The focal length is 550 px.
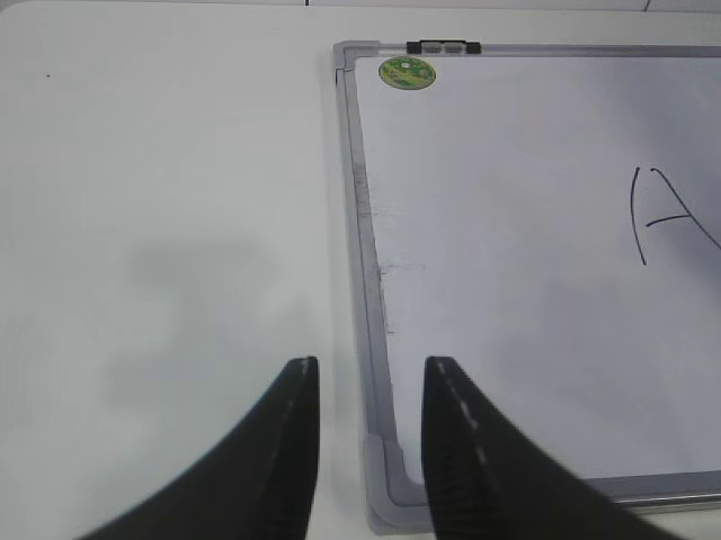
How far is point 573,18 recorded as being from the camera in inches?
24.99

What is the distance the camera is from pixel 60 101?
1.611 ft

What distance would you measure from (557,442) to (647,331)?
108 millimetres

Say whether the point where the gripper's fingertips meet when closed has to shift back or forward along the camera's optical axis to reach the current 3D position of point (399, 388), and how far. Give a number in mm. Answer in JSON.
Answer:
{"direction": "forward", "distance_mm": 215}

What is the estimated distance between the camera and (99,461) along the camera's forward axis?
0.992 feet

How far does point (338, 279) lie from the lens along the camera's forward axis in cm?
38.8

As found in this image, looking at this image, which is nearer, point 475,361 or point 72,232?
point 475,361

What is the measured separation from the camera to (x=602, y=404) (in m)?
0.34

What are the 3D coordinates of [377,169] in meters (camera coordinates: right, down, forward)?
(0.014, -0.068, 0.455)

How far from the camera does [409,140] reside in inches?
18.91

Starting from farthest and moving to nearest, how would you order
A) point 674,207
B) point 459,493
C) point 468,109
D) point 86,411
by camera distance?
1. point 468,109
2. point 674,207
3. point 86,411
4. point 459,493

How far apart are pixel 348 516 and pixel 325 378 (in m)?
0.08

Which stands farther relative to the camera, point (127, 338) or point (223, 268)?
point (223, 268)

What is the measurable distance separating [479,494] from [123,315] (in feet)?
1.10

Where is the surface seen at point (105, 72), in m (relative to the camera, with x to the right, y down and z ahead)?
(-0.238, -0.167, 0.522)

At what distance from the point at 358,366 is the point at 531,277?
0.14 m

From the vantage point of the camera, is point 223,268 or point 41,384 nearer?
point 41,384

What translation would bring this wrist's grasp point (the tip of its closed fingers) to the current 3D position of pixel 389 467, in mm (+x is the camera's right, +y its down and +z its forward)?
(13, 86, 183)

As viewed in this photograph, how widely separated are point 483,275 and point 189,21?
41.9 centimetres

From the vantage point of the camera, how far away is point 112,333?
35.1 centimetres

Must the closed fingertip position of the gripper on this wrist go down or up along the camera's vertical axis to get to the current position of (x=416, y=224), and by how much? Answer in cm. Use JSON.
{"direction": "up", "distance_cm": 5.2}

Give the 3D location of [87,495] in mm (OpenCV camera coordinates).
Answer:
(-142, 127, 291)

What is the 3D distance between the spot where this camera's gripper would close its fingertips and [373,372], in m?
0.22

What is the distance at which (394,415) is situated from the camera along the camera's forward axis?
12.75 inches

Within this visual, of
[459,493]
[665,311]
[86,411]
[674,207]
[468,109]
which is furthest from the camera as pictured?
[468,109]

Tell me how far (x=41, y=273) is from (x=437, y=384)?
0.36 m

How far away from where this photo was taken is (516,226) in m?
0.42
